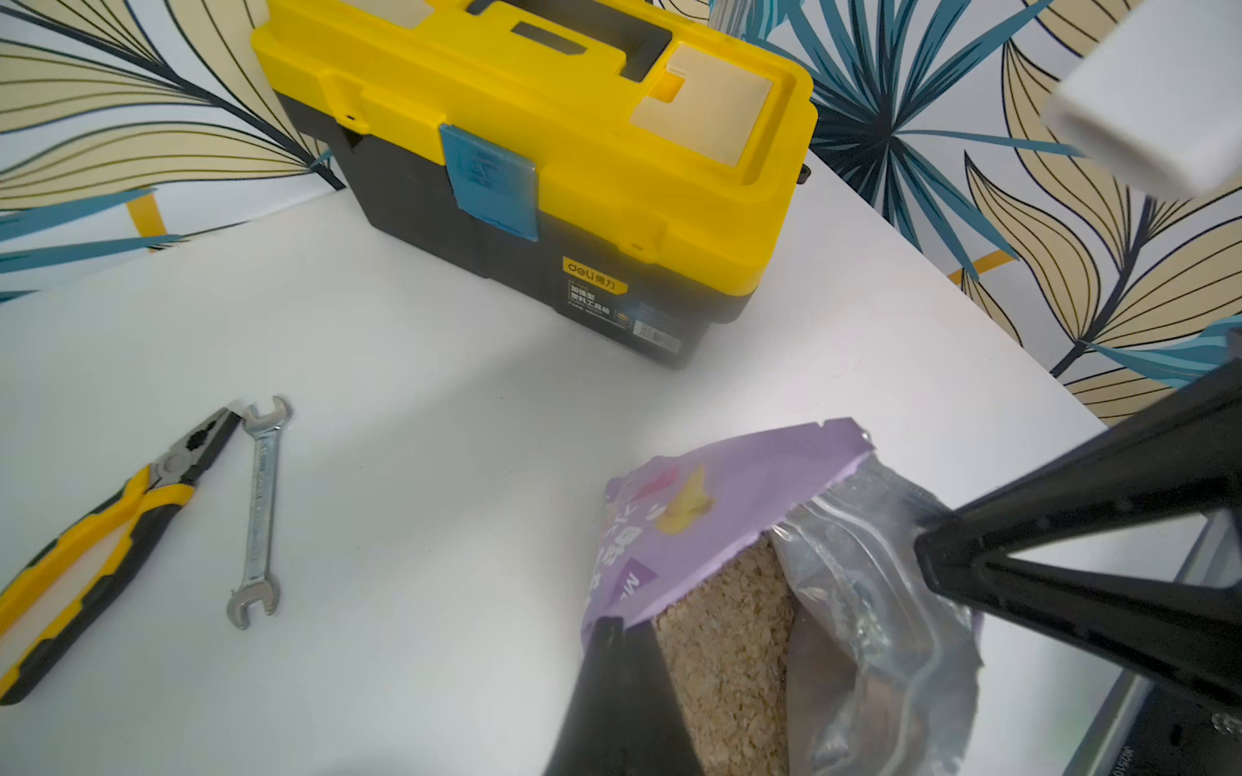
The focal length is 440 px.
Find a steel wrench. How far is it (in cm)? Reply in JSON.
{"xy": [265, 427], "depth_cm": 32.5}
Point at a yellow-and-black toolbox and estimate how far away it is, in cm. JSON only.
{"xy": [576, 143], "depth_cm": 24.6}
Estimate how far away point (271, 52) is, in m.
0.27
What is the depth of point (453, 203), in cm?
32.1
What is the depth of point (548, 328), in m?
0.40
